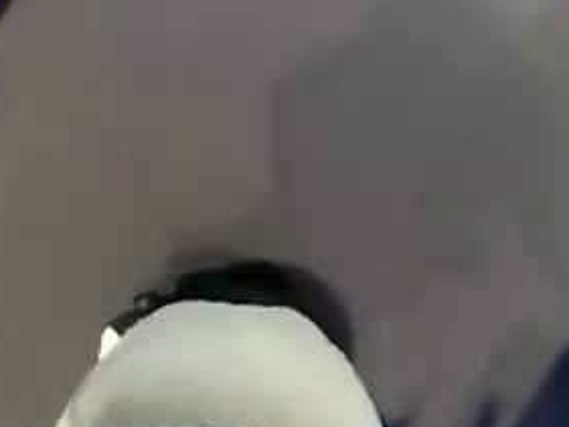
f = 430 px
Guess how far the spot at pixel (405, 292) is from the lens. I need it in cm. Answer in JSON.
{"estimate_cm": 17.4}
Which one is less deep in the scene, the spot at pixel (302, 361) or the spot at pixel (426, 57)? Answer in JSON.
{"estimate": "spot at pixel (302, 361)"}
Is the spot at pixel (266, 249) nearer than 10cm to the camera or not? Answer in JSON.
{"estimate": false}
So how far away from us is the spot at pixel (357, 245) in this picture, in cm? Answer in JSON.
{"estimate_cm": 17.7}
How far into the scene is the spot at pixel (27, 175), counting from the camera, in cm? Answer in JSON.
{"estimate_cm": 16.5}
